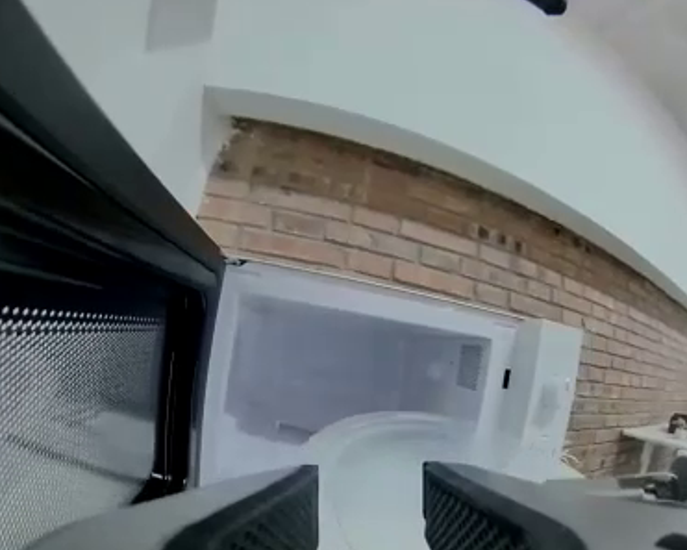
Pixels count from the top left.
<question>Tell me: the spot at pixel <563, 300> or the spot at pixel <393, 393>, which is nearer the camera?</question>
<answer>the spot at pixel <393, 393></answer>
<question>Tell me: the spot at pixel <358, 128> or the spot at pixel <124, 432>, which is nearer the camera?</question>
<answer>the spot at pixel <124, 432></answer>
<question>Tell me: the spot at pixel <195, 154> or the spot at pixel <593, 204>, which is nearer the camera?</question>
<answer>the spot at pixel <195, 154></answer>
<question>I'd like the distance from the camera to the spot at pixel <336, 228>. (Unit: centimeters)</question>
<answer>67.4 cm</answer>
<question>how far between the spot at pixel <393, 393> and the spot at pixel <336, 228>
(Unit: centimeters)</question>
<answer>39.9 cm</answer>
